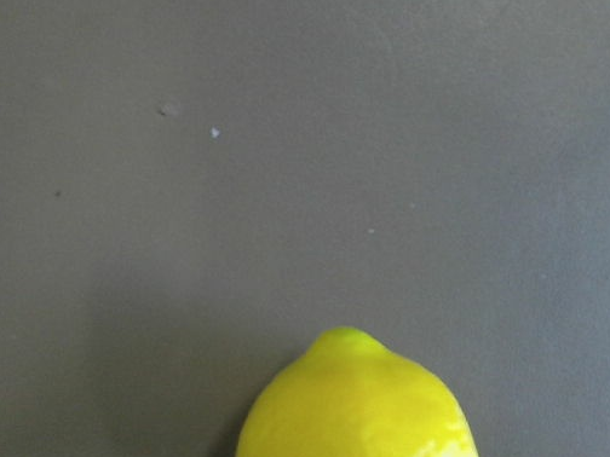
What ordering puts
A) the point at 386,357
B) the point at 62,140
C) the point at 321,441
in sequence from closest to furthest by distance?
the point at 321,441 → the point at 386,357 → the point at 62,140

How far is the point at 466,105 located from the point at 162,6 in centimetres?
9.7

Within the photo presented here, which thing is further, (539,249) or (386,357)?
(539,249)

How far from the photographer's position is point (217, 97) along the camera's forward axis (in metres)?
0.17

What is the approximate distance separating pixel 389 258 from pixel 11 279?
112 mm

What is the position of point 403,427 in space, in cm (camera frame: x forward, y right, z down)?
(12.2, 2.2, 4.3)

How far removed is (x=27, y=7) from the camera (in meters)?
0.17

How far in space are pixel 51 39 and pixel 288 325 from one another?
111mm

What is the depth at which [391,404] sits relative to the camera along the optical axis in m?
0.13

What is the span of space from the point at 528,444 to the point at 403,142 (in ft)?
0.34

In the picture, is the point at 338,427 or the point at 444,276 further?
the point at 444,276

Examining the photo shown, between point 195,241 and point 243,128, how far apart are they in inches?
1.46

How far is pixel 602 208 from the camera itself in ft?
0.57

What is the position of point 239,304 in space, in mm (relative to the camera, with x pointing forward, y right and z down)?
(170, -20, 23)

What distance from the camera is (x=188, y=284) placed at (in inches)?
6.68

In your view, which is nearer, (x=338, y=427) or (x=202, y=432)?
(x=338, y=427)

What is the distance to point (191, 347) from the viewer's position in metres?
0.17

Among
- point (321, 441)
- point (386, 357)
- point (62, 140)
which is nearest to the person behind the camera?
point (321, 441)

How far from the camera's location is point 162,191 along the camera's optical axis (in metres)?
0.17

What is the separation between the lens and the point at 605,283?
17.4 centimetres

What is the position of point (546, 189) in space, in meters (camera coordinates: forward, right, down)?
(0.173, 0.076, -0.012)

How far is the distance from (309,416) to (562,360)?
0.09 metres

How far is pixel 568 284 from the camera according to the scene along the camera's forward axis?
174mm
